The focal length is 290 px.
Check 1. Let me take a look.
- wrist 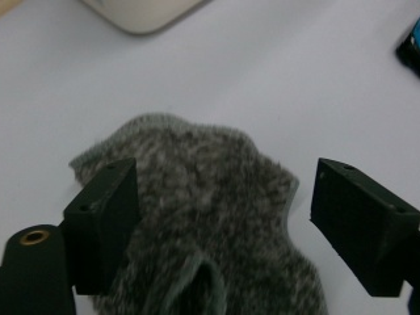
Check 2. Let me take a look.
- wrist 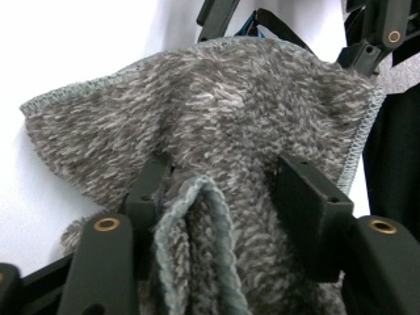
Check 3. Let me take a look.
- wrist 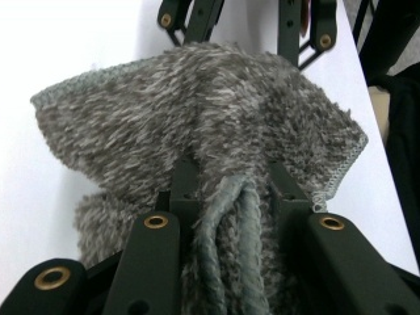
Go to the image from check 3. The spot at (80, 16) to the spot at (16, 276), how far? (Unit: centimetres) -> Around 20.8cm
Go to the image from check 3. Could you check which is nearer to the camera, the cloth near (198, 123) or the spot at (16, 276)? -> The cloth near (198, 123)
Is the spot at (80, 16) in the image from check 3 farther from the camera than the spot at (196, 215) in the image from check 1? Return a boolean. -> True
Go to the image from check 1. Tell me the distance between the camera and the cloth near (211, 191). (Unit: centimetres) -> Around 17.0cm
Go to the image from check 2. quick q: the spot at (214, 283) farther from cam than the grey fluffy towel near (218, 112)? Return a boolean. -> False
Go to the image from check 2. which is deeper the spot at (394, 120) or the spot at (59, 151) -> The spot at (394, 120)
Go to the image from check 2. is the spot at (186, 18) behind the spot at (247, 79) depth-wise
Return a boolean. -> True
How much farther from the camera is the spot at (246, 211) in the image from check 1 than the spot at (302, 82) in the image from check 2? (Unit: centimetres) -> 4.9cm
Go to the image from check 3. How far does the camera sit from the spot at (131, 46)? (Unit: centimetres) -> Around 23.1cm
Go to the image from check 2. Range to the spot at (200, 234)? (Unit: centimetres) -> Around 7.8cm
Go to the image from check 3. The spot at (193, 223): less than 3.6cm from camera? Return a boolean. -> False
